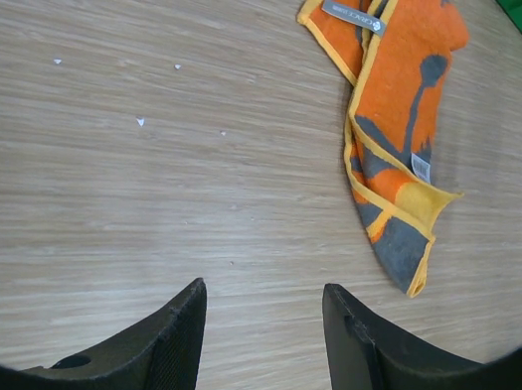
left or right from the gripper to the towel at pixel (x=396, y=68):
Right
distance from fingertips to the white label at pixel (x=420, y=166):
34 centimeters
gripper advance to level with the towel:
29 centimeters
